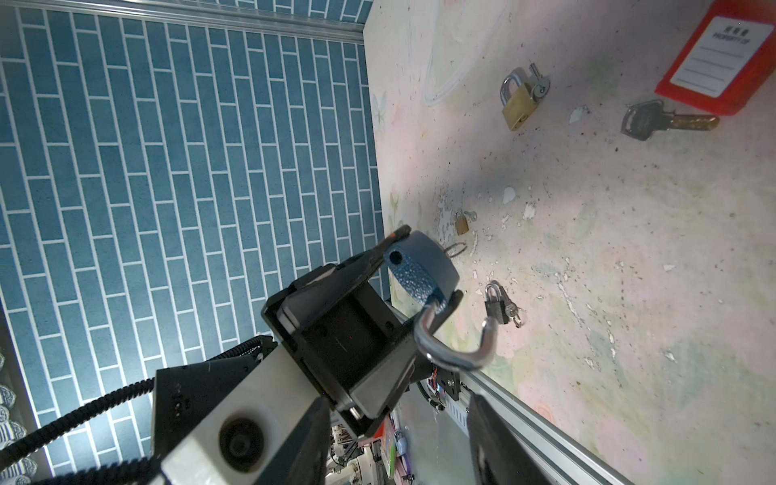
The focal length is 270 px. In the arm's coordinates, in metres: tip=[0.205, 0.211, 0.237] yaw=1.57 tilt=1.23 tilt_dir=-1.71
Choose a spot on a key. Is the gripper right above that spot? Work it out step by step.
Key: at (645, 120)
Spot straight below the gripper: (736, 298)
Error right in the picture ~ -0.073 m
Error up in the picture ~ 0.100 m
Picture right, in the arm's axes = (cos(yaw), sin(yaw)) = (cos(1.57), sin(1.57)) = (0.001, 1.000)
Picture up, in the arm's axes = (-sin(yaw), cos(yaw)) = (-1.000, 0.001)
Move = error right * picture right + error up * picture up = -0.073 * (0.001, 1.000) + 0.100 * (-1.000, 0.001) = (-0.100, -0.073) m
Target = tip + move = (0.205, 0.211) + (-0.100, -0.073) = (0.105, 0.138) m
Distance to move = sqrt((-0.100)**2 + (-0.073)**2) = 0.124 m
Lined up (within 0.02 m)? 0.124 >= 0.02, so no
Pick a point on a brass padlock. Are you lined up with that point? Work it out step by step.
Brass padlock: at (518, 103)
Spot straight below the gripper: (736, 298)
Error right in the picture ~ -0.188 m
Error up in the picture ~ 0.124 m
Picture right, in the arm's axes = (cos(yaw), sin(yaw)) = (cos(1.57), sin(1.57)) = (0.001, 1.000)
Picture up, in the arm's axes = (-sin(yaw), cos(yaw)) = (-1.000, 0.001)
Move = error right * picture right + error up * picture up = -0.188 * (0.001, 1.000) + 0.124 * (-1.000, 0.001) = (-0.124, -0.188) m
Target = tip + move = (0.205, 0.211) + (-0.124, -0.188) = (0.081, 0.023) m
Distance to move = sqrt((-0.124)**2 + (-0.188)**2) = 0.225 m
Lined up (within 0.02 m)? 0.225 >= 0.02, so no
